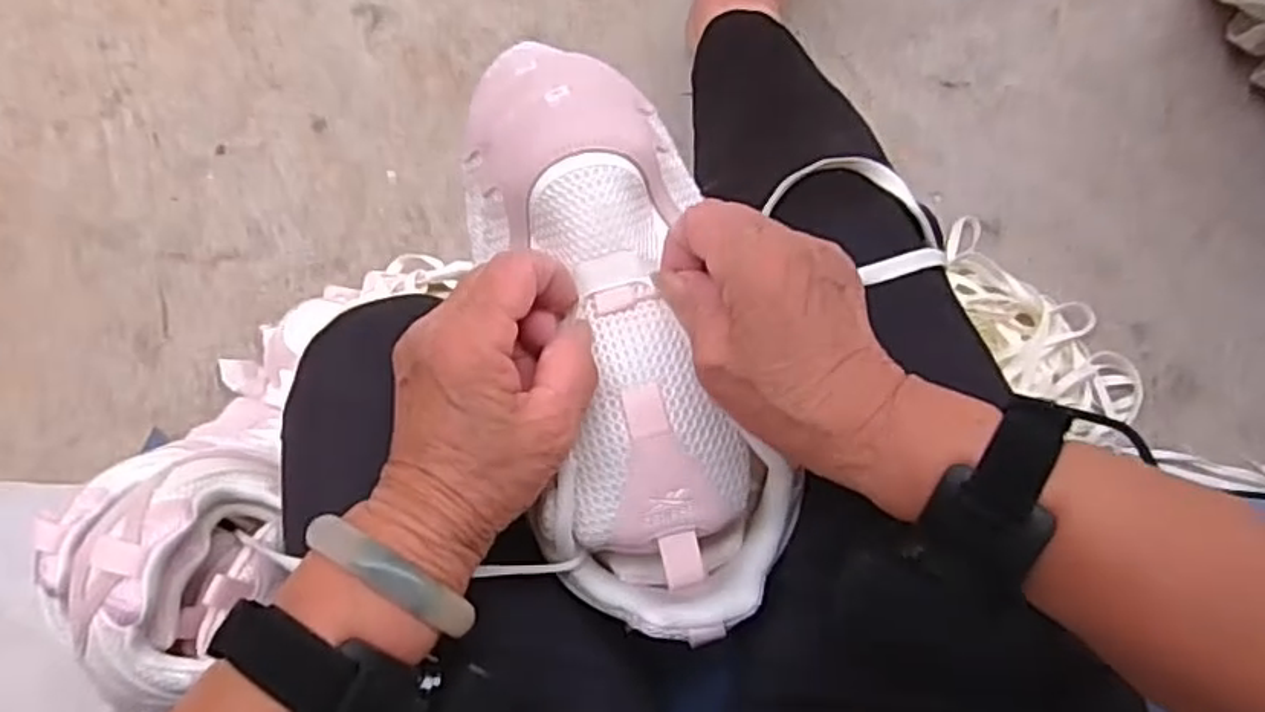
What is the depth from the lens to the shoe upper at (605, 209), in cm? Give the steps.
Opposite edges: (563, 49), (696, 645)
Actual span parallel to the image plane ≈ 26.1 cm
Span in pixels = √((696 - 563)² + (645 - 49)²) = 611 px
Focal length ≈ 860 px
Distance from the camera = focal length × actual span / span in pixels = 860 × 26.1 / 611 = 36.7 cm
